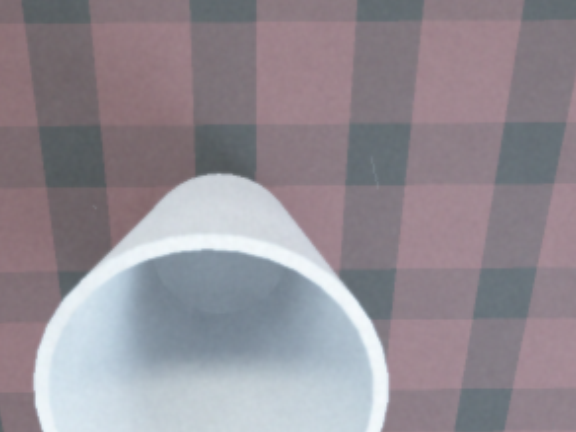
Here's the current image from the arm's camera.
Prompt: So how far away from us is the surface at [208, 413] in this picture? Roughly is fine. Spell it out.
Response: nineteen centimetres

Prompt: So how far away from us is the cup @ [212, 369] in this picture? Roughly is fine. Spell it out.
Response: twenty-one centimetres

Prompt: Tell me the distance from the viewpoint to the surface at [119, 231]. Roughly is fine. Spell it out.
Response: twenty-four centimetres

